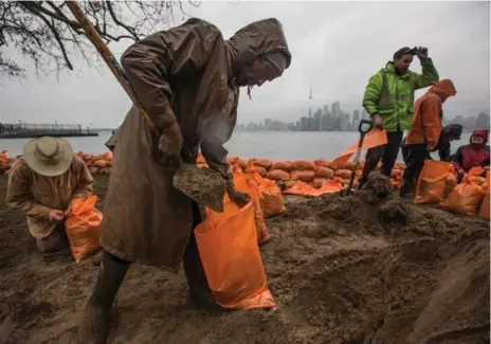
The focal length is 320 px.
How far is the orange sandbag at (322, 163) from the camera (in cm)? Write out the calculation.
Opposite edges: (314, 161), (331, 163)
Actual span ≈ 32.0 cm
Apparent span = √((331 − 314)² + (163 − 161)²) = 17 px
Distance from the camera = focal length × actual span ÷ apparent span = 320 × 32.0 ÷ 17 = 602.4 cm
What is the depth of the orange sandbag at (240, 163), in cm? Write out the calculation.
Opposite edges: (235, 161), (247, 166)
Actual span ≈ 20.9 cm
Apparent span = √((247 − 235)² + (166 − 161)²) = 13 px
Distance from the camera = focal length × actual span ÷ apparent span = 320 × 20.9 ÷ 13 = 514.5 cm
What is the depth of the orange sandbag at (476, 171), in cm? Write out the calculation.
Opposite edges: (467, 171), (484, 171)
Actual span ≈ 22.9 cm
Apparent span = 484 − 467 = 17 px
Distance from the camera = focal length × actual span ÷ apparent span = 320 × 22.9 ÷ 17 = 431.1 cm
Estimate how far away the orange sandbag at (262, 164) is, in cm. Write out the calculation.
Opposite edges: (253, 159), (272, 165)
Actual span ≈ 37.4 cm
Apparent span = √((272 − 253)² + (165 − 159)²) = 20 px
Distance from the camera = focal length × actual span ÷ apparent span = 320 × 37.4 ÷ 20 = 598.4 cm
